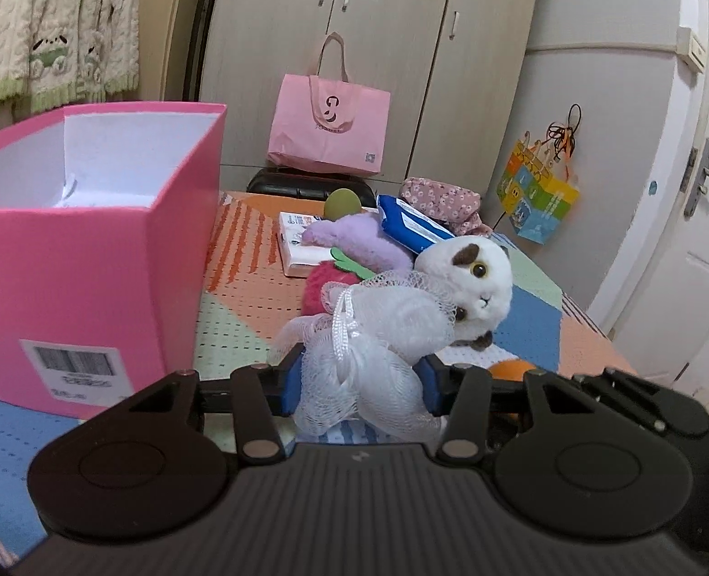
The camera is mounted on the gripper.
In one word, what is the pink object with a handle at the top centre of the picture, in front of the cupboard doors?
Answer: Bag
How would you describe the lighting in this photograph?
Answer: Fairly bright indoor lighting
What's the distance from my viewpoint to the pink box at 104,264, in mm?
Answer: 79 mm
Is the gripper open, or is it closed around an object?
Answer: Closed around a white mesh object
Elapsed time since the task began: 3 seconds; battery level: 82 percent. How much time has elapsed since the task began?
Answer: The elapsed time since the task began is 3 seconds.
